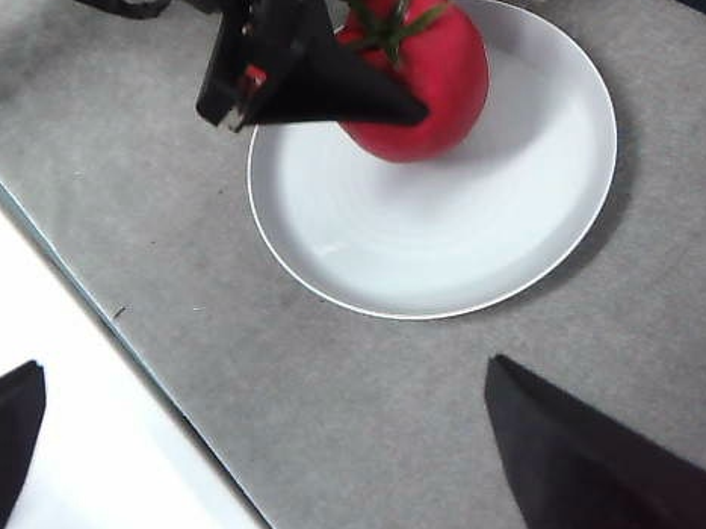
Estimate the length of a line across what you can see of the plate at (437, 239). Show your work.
Physical span ≈ 18.1 cm
Edge pixels: (293, 275), (596, 70)
Span in the image = sqrt((596 - 293)^2 + (275 - 70)^2) = 366 px
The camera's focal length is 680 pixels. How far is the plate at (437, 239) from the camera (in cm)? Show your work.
Depth = focal length * physical span / span in the image = 680 * 18.1 / 366 = 33.6 cm
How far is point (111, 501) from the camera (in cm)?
35.6
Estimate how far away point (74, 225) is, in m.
0.44
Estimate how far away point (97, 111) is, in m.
0.47
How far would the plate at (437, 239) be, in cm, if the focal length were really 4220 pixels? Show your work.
Depth = focal length * physical span / span in the image = 4220 * 18.1 / 366 = 208.7 cm
